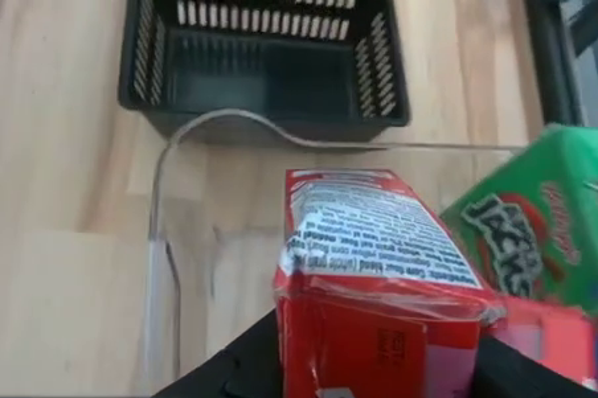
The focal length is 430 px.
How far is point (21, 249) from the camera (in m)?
0.232
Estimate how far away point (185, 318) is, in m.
0.239
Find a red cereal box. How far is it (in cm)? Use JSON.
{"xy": [385, 302], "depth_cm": 6.6}
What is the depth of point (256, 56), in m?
0.299
